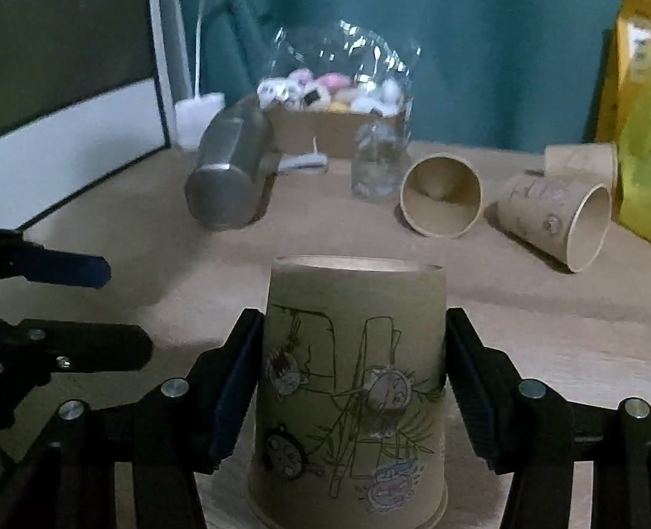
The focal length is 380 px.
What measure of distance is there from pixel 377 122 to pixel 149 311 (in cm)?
33.3

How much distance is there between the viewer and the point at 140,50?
19.01 inches

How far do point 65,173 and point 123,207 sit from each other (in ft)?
0.450

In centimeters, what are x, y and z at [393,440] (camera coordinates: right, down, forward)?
(1.6, 4.4, 8.5)

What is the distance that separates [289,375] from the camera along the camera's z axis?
8.9 centimetres

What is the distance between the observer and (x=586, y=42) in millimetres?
329

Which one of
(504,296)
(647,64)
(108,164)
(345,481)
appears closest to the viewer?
(345,481)

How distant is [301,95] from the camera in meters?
0.462

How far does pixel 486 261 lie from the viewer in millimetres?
279

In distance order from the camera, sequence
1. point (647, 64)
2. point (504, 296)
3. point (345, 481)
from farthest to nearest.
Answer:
point (647, 64) > point (504, 296) > point (345, 481)

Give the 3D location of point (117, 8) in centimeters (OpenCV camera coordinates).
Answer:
(-33.5, -37.8, 40.8)

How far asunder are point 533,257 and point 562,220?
0.159 ft

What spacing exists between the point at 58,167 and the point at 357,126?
0.425 m

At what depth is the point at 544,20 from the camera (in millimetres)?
346

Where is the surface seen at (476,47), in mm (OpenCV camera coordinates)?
(216, -308, 439)

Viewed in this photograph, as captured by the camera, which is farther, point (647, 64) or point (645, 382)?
point (647, 64)

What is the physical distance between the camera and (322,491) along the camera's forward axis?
0.283ft

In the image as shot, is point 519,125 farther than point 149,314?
Yes

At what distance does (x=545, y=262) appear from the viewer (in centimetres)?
26.9

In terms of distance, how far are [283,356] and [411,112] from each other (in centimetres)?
52.4

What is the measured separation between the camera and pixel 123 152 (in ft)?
1.716

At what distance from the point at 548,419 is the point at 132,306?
11.02 inches
